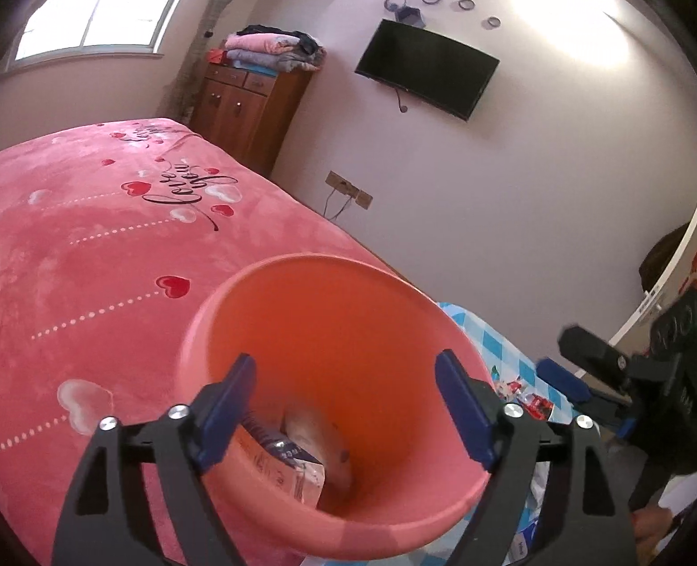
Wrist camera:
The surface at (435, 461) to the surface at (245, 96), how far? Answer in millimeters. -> 2032
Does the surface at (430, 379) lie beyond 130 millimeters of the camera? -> yes
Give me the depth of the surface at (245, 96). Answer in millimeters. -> 1433
